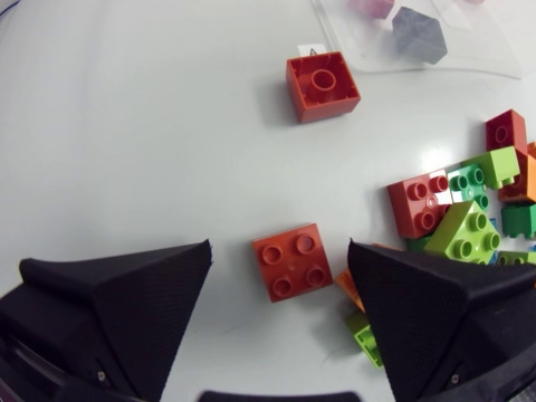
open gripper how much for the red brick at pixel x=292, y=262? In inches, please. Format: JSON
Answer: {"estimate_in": 1.2}
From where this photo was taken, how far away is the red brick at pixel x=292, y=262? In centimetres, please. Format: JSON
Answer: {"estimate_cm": 11.2}
